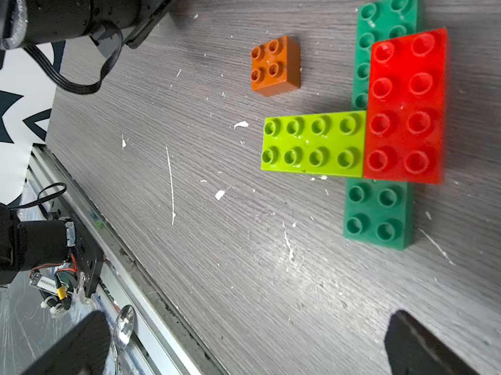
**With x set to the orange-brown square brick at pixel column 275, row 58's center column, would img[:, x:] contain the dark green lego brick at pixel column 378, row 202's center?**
yes

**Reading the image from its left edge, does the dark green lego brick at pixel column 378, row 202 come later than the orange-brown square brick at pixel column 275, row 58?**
yes

